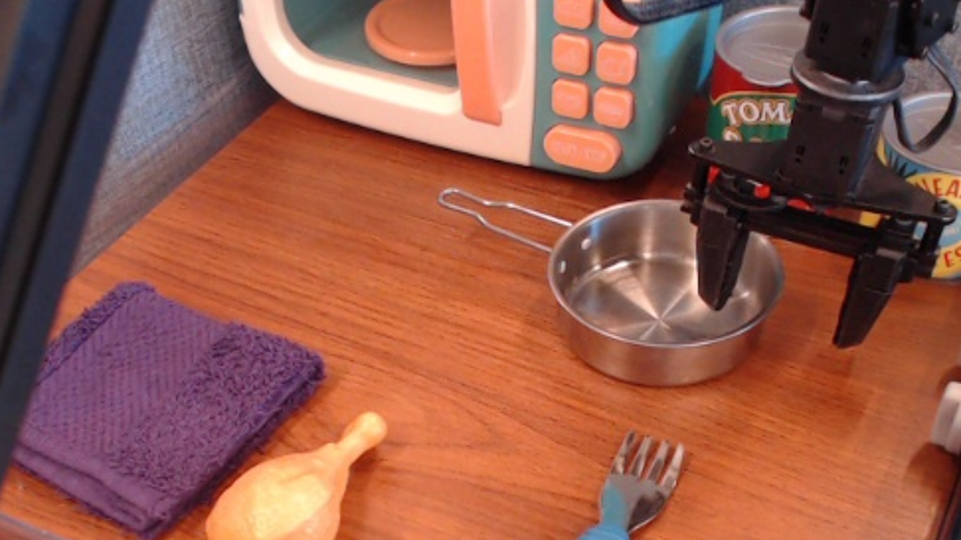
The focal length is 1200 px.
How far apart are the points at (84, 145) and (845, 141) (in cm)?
33.4
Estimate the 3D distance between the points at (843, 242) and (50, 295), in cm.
36.4
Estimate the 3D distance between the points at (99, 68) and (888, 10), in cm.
31.2
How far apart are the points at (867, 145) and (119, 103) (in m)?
0.34
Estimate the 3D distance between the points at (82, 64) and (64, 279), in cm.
2.9
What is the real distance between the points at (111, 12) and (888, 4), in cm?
31.0
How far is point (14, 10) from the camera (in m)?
0.14
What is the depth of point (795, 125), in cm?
43.8
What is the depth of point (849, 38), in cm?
41.0
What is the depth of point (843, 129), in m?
0.43
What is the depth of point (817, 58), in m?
0.42
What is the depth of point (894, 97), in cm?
42.0
